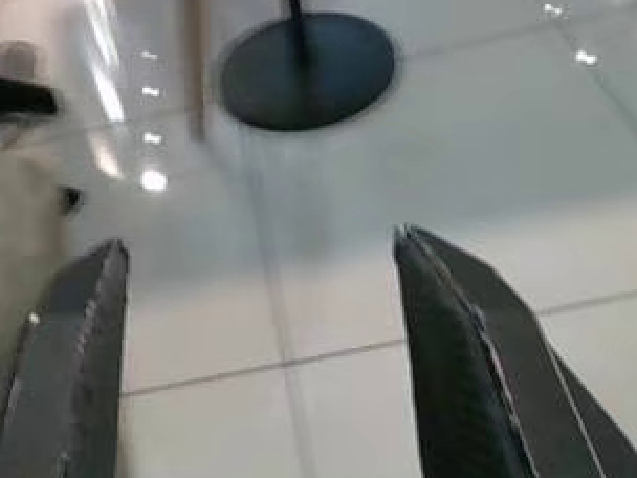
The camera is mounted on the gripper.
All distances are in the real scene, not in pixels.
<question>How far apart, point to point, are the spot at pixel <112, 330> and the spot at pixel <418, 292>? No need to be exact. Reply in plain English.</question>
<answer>My estimate is 4 cm.</answer>
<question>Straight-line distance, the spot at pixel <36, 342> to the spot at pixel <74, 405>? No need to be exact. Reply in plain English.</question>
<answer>approx 1 cm</answer>
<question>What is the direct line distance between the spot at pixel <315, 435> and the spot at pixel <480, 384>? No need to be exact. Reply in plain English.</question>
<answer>About 93 cm.</answer>
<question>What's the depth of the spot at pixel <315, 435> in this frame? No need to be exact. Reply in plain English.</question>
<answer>About 100 cm.</answer>
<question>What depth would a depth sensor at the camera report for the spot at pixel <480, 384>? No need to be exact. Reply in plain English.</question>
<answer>Looks like 8 cm.</answer>
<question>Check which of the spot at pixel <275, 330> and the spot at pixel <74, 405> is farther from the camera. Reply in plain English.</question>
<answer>The spot at pixel <275, 330> lies farther out.</answer>
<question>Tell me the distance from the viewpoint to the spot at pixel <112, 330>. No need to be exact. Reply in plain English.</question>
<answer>Estimated at 10 cm.</answer>
